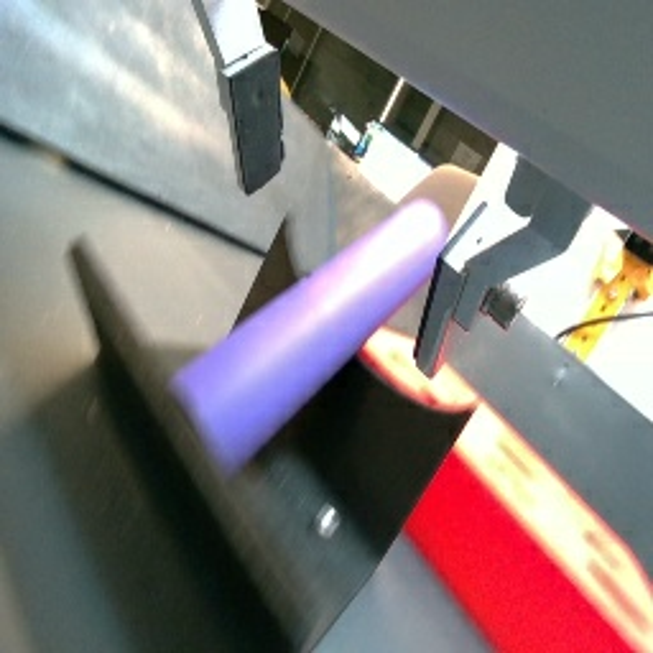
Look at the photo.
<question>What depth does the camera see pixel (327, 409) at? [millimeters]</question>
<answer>194 millimeters</answer>
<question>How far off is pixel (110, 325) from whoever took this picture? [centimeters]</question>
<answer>12.1 centimeters</answer>
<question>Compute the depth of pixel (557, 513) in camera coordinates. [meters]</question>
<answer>0.259 meters</answer>
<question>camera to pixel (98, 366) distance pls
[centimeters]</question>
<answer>16.0 centimeters</answer>
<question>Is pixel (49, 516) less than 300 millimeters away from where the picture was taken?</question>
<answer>yes</answer>
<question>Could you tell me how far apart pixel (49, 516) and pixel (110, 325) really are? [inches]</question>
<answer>1.7 inches</answer>
